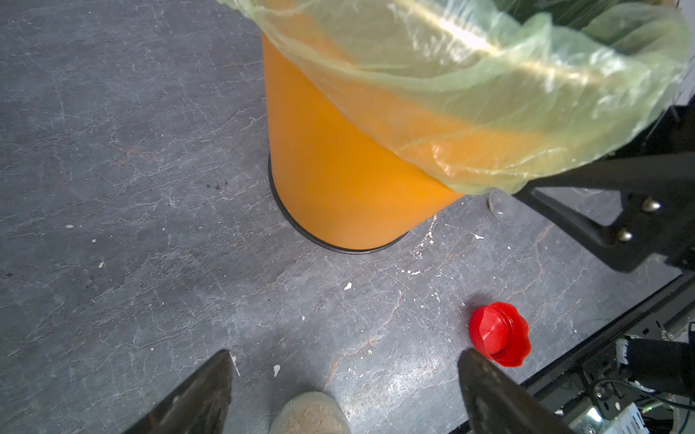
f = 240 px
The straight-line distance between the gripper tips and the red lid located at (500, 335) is 33.6 centimetres.
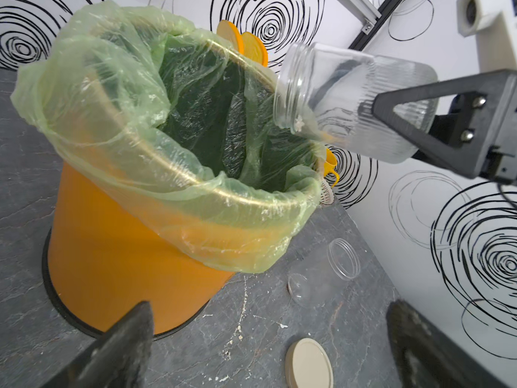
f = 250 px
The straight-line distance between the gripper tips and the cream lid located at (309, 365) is 37.9 centimetres.
